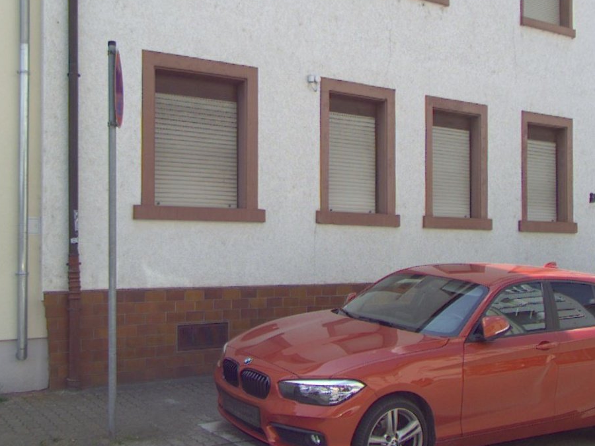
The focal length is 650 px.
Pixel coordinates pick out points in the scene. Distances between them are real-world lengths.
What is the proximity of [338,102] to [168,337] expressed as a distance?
12.8 feet

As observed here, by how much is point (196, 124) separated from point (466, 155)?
4698 millimetres

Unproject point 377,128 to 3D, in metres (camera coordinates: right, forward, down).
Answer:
(1.07, 9.43, -1.27)

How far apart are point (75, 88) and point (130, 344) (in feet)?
8.99

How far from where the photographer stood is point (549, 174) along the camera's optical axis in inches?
466

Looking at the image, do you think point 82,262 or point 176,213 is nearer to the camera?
point 82,262

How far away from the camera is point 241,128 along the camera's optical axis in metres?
7.98

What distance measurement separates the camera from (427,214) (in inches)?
388

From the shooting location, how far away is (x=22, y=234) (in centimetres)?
644

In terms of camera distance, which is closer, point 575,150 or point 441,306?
point 441,306

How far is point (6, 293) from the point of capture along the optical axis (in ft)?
20.8

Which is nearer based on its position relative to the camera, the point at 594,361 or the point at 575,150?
the point at 594,361

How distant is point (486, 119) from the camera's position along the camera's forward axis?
10.7 m

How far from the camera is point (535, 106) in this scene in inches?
450

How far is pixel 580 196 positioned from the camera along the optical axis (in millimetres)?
12076

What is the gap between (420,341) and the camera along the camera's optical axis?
4.90 metres

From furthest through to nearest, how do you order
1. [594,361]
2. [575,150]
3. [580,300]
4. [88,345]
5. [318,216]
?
[575,150], [318,216], [88,345], [580,300], [594,361]

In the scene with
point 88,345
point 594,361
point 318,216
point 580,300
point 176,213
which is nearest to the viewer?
point 594,361

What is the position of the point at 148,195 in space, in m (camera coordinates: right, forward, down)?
(-1.69, 7.21, -0.30)

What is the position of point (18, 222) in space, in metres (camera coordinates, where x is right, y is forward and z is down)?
(-2.83, 6.26, -0.01)

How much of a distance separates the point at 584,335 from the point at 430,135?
489 cm

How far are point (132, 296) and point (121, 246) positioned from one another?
54 cm

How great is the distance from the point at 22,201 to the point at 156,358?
221 centimetres
